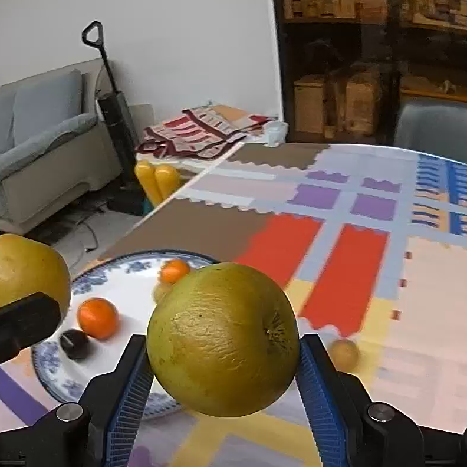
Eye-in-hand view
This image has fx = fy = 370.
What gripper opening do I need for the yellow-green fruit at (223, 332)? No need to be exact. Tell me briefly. 5 centimetres wide.
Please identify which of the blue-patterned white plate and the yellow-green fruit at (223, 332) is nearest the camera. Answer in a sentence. The yellow-green fruit is closest.
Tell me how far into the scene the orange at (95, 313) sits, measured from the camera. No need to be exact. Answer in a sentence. The orange at (95, 313) sits about 32 centimetres away.
